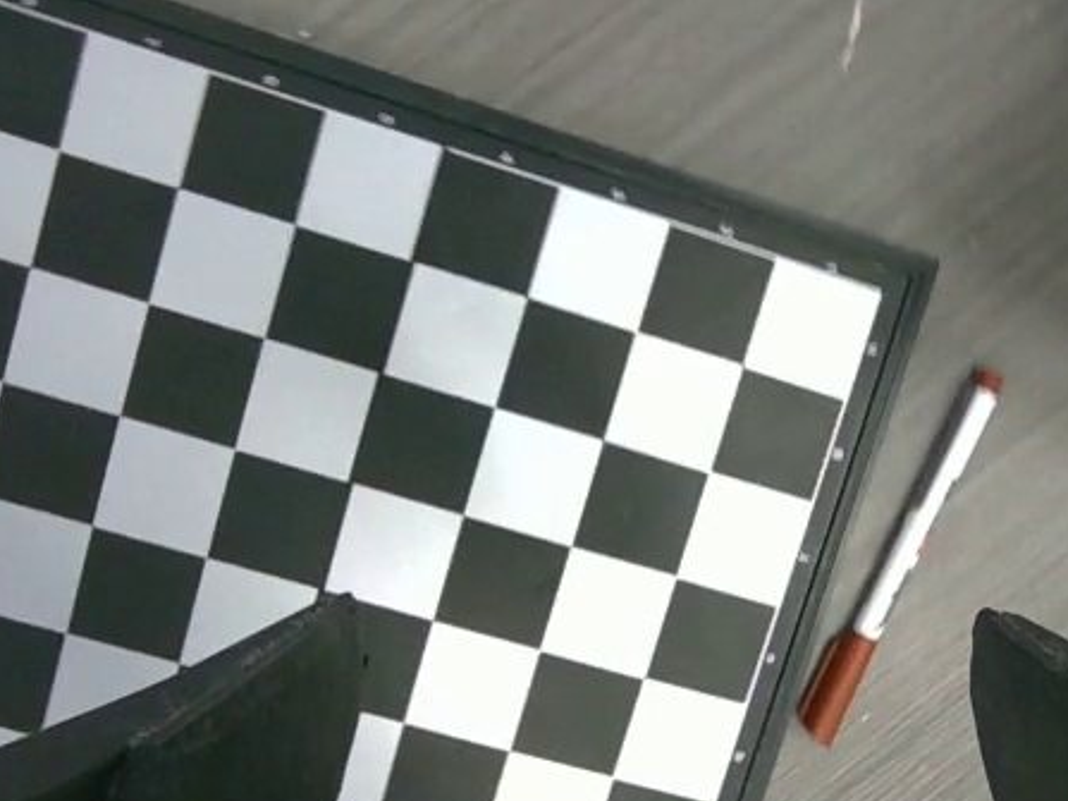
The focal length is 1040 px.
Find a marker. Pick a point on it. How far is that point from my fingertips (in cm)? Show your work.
Where the fingertips would meet: at (663, 623), depth ≈ 14.9 cm
Marker: at (846, 658), depth ≈ 35.9 cm
Forward = object depth - fingertip depth = 35.9 - 14.9 = 21.0 cm
Right of the fingertips ≈ 6.1 cm
Down from the fingertips ≈ 3.8 cm
Total distance = √(forward² + right² + down²) = √(21.0² + 6.1² + 3.8²) = 22.2 cm
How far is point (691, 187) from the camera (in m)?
0.321
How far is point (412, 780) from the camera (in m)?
0.338
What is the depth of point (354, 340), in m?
0.317
